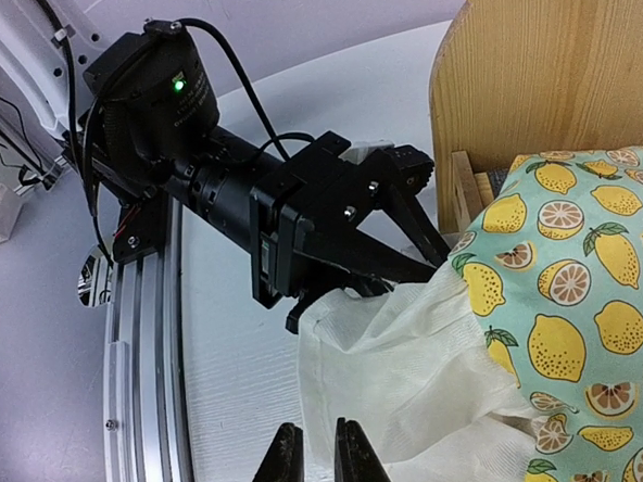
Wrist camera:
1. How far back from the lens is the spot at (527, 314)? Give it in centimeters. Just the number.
10.9
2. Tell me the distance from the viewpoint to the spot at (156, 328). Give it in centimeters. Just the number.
32.7
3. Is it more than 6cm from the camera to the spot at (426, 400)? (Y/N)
Y
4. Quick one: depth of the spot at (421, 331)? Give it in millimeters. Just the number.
130
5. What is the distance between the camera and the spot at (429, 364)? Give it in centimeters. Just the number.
12.6
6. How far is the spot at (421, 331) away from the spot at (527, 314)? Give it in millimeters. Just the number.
39
